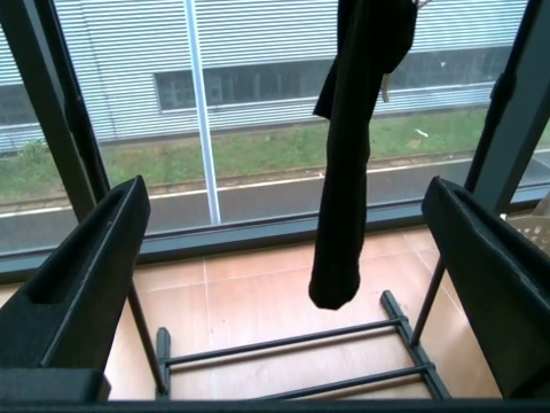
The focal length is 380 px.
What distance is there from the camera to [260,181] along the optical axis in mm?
1412

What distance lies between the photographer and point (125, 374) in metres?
1.110

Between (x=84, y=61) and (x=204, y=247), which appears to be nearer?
(x=84, y=61)

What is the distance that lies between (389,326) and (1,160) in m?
1.341

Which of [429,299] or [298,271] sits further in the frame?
[298,271]

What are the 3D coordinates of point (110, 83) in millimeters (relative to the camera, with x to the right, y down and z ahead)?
(-508, -381, 1131)

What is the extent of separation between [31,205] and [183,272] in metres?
0.570

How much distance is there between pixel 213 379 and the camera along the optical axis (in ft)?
3.577

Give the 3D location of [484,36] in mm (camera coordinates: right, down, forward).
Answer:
(687, -562, 1248)

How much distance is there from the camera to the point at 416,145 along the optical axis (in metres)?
1.418

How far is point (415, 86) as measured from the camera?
4.252 feet

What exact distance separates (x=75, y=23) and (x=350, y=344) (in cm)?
125.7

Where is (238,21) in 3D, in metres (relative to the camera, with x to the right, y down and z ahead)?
(-0.110, -0.556, 1.116)

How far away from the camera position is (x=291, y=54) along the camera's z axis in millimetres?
1185

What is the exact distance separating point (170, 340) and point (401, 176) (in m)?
1.034

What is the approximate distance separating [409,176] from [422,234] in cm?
26.6

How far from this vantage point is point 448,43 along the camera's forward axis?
1234 millimetres

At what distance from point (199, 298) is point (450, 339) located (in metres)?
0.838

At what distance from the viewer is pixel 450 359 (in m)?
1.153

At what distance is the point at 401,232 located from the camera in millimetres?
1582

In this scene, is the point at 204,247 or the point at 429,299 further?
the point at 204,247
